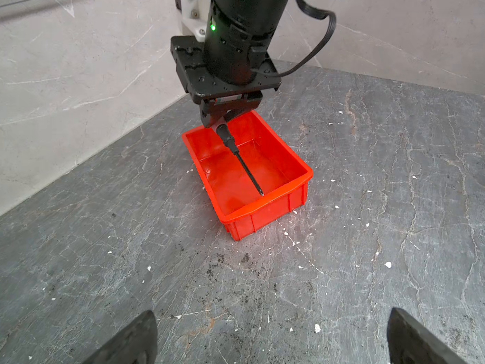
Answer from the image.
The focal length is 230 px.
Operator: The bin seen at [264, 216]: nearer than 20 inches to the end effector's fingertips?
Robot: yes
